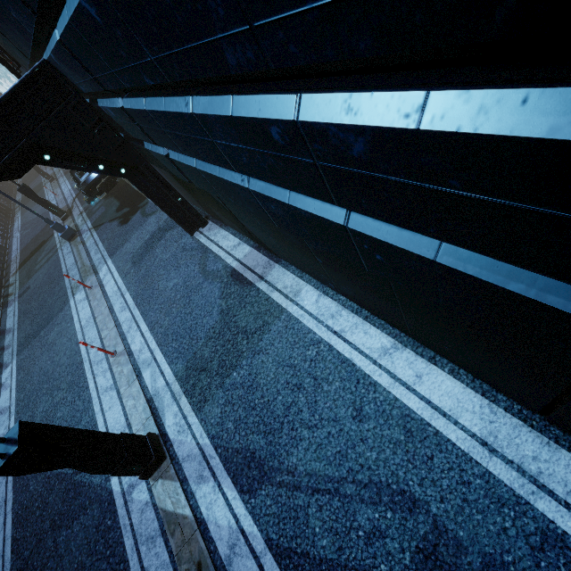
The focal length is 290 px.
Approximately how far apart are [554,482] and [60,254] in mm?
18710

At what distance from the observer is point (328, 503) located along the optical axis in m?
3.97

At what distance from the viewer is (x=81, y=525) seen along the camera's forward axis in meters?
5.69

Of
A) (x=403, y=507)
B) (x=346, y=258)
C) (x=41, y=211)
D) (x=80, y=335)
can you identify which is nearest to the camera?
(x=346, y=258)

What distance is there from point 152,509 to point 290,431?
120 inches

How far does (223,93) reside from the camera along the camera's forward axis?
2.18m

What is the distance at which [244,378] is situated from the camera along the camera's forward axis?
18.5 ft

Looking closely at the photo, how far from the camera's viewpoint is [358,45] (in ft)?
3.30

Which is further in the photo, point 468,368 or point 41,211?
point 41,211

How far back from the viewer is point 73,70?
4754 millimetres

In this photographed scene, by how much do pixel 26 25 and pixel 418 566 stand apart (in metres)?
9.23

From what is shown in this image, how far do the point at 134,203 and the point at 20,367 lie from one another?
25.6 ft

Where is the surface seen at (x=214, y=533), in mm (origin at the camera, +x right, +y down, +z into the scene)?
(-1115, 3906, 4488)

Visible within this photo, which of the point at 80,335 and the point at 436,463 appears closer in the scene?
the point at 436,463

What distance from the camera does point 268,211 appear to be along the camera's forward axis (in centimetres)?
346

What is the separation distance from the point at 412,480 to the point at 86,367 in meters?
8.82

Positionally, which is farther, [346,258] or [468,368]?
[468,368]

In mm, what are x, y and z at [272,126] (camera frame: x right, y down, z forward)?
(-83, -1024, 1835)

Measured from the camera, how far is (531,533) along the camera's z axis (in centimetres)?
301

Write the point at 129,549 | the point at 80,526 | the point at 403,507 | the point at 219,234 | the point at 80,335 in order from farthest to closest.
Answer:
1. the point at 80,335
2. the point at 219,234
3. the point at 80,526
4. the point at 129,549
5. the point at 403,507

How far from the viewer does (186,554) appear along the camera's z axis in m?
4.49

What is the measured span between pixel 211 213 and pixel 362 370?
6.73 meters

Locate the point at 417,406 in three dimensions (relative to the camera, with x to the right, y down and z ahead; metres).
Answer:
(1.87, 1.72, 4.06)
